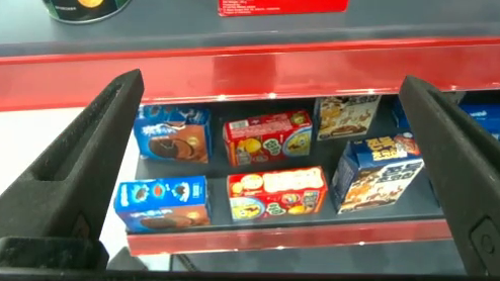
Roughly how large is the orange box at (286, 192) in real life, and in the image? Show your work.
Actual size ~ 14.0 cm
Edge pixels: (230, 198), (327, 189)
Size in pixels = sqrt((327 - 230)**2 + (198 - 189)**2) = 97 px
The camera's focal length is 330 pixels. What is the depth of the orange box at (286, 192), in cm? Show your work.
Depth = focal length * actual size / size in pixels = 330 * 14.0 / 97 = 47.6 cm
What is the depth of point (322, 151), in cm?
59.5
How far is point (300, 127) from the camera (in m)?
0.540
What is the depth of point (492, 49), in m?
0.229
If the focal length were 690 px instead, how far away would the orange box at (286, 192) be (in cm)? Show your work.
Depth = focal length * actual size / size in pixels = 690 * 14.0 / 97 = 99.6 cm
